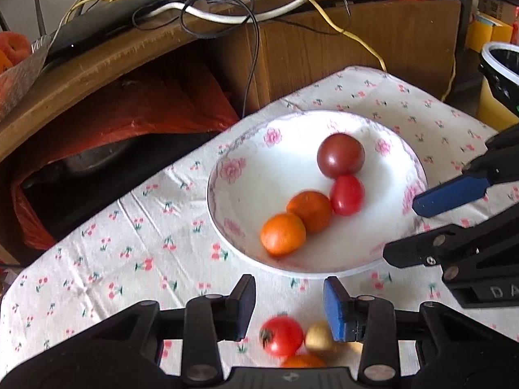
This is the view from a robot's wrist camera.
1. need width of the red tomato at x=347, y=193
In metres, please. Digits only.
0.027
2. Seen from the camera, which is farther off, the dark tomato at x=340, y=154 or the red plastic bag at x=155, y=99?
red plastic bag
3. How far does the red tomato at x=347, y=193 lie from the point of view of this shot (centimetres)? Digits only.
22.6
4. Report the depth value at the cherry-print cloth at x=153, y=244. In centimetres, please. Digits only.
24.2
